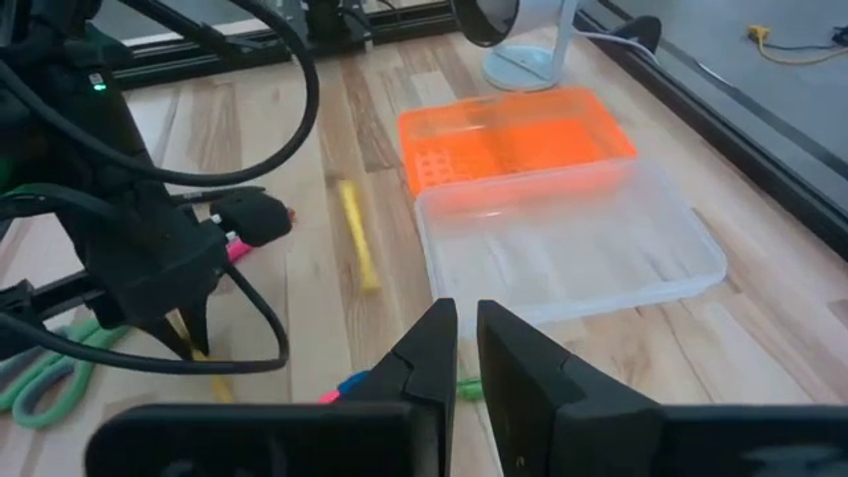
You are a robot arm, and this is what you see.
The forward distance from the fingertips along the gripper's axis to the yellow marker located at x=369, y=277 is 9.3 inches.
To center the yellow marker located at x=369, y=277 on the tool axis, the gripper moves 2.3 inches left and 4.0 inches down.
